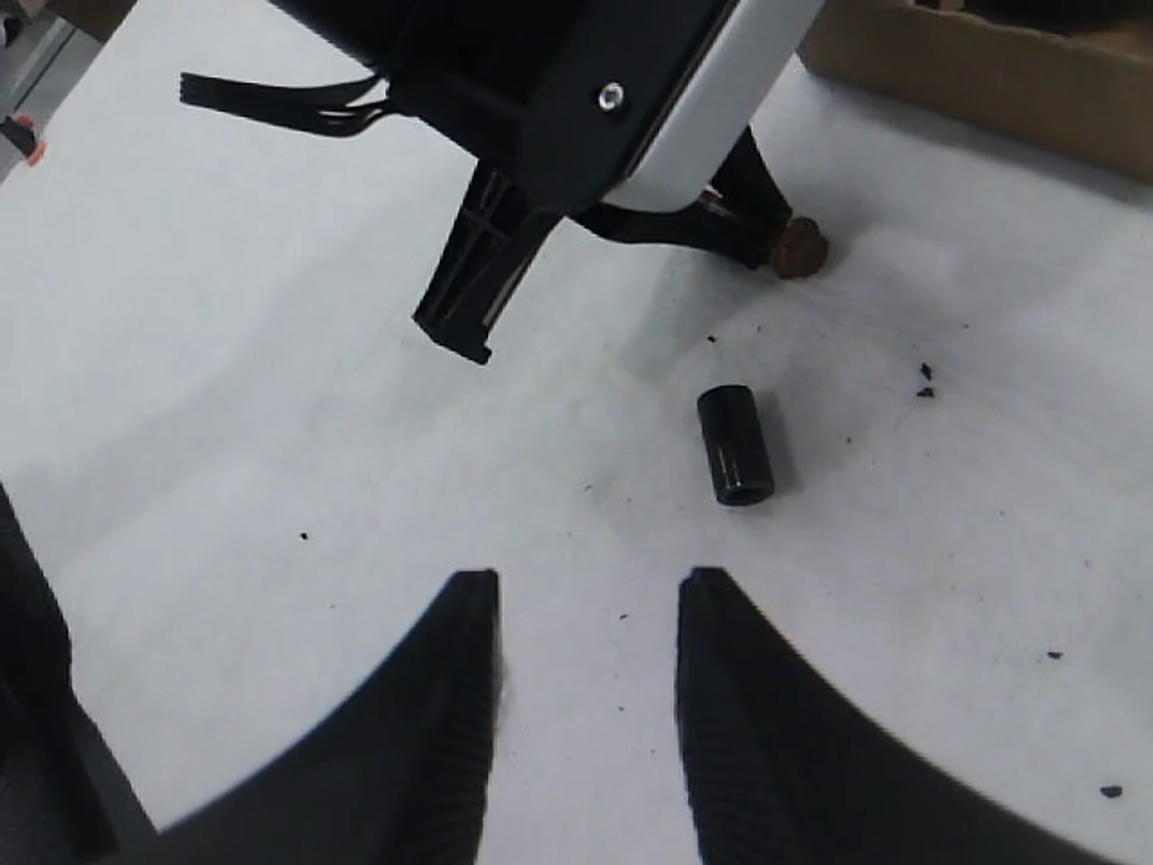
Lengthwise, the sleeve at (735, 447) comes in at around 3.7 centimeters.
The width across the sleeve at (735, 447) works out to 1.8 centimeters.
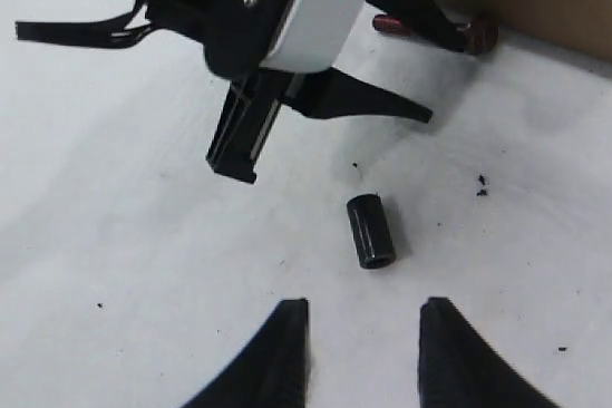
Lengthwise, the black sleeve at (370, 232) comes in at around 3.8 centimeters.
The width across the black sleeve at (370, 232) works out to 1.8 centimeters.
